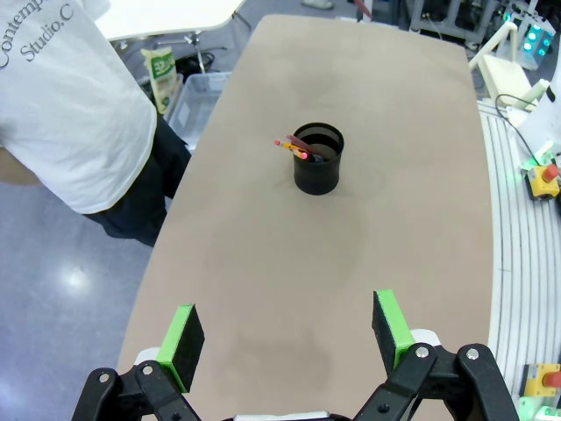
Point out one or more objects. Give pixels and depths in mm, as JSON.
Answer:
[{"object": "holder", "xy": [317, 167], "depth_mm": 478}]

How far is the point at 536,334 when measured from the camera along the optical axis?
0.523 m

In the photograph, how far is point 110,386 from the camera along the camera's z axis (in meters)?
0.085

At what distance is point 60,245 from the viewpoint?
1.627 metres

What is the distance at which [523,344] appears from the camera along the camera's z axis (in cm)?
52.1

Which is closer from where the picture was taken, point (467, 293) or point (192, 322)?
point (192, 322)

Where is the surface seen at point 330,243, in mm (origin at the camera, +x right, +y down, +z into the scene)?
(82, 42, 518)

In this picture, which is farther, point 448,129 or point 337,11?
point 337,11

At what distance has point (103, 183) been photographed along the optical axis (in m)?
0.658

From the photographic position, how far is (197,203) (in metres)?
0.568

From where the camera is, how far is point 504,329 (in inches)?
21.39

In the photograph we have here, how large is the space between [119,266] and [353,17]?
2.542 meters

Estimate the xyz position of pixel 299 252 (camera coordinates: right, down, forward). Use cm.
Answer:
(3.0, 5.6, 51.7)

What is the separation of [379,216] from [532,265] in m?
0.454

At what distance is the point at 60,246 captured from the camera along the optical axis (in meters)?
1.624

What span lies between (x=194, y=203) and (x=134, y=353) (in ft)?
0.948

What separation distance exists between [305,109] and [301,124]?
0.043 meters

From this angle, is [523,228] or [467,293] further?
[523,228]
